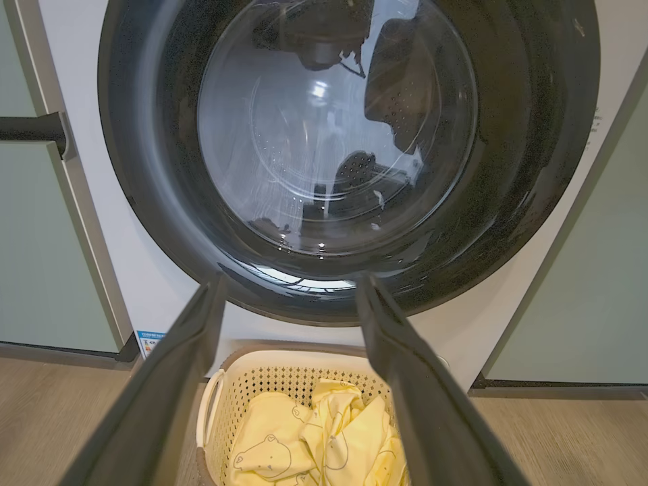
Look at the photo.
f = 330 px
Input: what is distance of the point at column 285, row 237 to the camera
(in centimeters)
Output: 43.2 cm
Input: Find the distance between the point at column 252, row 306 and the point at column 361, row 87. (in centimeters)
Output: 29.9 cm
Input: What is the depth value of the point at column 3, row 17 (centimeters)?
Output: 27.4 cm
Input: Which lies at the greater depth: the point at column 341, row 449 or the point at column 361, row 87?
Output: The point at column 341, row 449
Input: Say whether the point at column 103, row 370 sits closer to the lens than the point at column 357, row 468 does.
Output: No
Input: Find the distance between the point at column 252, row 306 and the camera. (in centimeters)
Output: 44.1 cm
